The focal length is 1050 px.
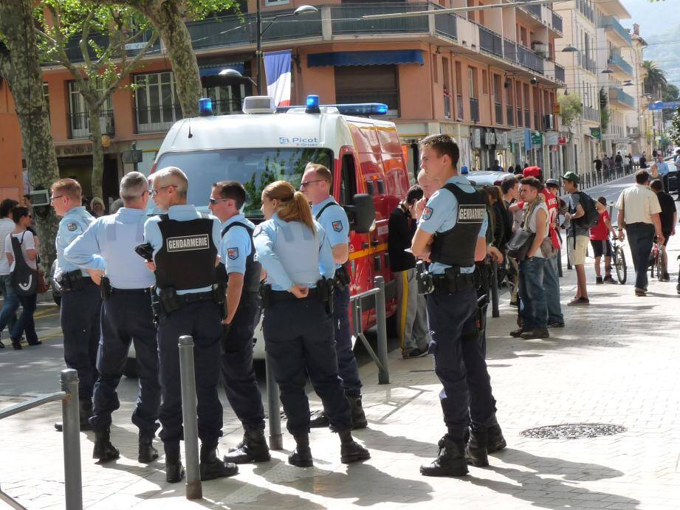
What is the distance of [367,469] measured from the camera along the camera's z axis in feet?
22.4

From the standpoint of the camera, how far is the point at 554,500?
584cm

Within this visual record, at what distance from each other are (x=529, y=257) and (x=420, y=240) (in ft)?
20.0

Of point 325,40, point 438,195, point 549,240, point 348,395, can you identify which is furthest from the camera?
point 325,40

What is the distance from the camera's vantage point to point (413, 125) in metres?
39.5

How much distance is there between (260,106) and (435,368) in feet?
19.3

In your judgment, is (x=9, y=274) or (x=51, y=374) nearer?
(x=51, y=374)

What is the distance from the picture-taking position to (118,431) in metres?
8.59

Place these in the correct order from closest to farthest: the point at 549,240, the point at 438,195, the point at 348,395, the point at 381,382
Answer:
1. the point at 438,195
2. the point at 348,395
3. the point at 381,382
4. the point at 549,240

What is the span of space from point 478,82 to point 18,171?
2399cm

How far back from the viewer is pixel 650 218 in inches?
639

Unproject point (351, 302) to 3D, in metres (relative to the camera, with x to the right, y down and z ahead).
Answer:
(0.11, 0.45, 9.94)

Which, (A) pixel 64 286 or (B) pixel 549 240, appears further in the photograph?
(B) pixel 549 240

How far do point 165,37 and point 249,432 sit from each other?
46.1 ft

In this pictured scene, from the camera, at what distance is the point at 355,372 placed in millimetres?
8078

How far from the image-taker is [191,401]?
20.5 feet

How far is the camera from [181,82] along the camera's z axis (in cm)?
1972

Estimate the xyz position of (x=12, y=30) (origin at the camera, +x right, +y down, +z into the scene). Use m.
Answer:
(-6.16, -4.22, 19.69)

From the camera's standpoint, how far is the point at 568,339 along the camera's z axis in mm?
12188

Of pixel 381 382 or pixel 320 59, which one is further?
pixel 320 59

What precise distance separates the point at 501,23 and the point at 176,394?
4844 cm

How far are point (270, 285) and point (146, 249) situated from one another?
82 cm

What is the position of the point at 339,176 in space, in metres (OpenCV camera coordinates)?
(-0.01, -0.82, 10.89)
